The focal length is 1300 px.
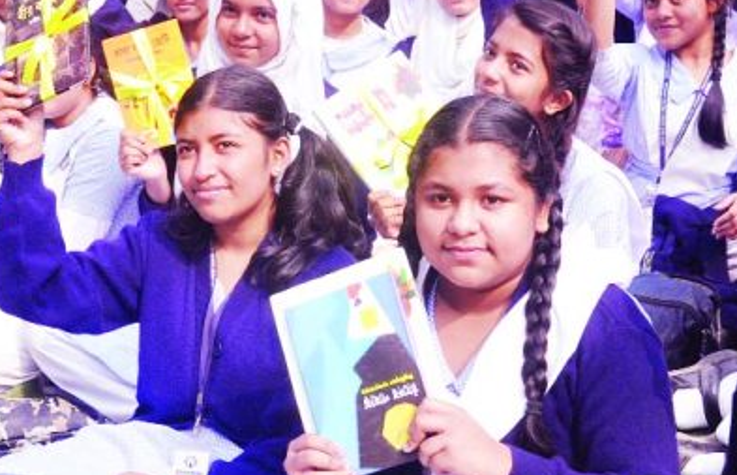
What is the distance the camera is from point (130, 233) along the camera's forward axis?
2905mm

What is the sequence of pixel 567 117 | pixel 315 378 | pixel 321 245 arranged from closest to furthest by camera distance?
pixel 315 378, pixel 321 245, pixel 567 117

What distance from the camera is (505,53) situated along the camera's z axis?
335cm

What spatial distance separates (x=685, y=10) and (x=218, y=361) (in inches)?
76.9

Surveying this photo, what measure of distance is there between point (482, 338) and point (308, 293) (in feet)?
1.57

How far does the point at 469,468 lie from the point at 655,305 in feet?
6.23

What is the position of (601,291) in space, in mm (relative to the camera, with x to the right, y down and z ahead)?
(406, 94, 2280)

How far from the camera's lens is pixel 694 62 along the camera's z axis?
4050 mm

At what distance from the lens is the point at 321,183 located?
2.89m

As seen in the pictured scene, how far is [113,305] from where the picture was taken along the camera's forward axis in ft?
9.49

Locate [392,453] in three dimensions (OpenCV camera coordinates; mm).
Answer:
(38, 340, 2077)

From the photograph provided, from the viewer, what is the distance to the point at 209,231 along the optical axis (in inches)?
112

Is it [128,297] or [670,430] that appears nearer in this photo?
[670,430]

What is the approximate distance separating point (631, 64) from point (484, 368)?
2.15 metres

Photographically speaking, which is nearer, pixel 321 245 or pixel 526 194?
pixel 526 194

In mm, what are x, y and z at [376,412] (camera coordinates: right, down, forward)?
(11, 272, 2048)

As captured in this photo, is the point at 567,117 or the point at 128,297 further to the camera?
the point at 567,117

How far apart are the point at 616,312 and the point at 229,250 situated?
3.06 feet

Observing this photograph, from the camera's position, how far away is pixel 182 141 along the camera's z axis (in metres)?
2.76

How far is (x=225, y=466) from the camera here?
8.48 ft

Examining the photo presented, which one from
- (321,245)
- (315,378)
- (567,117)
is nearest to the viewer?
(315,378)

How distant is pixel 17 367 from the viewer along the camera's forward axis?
397 cm

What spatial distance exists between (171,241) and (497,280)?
2.76 ft
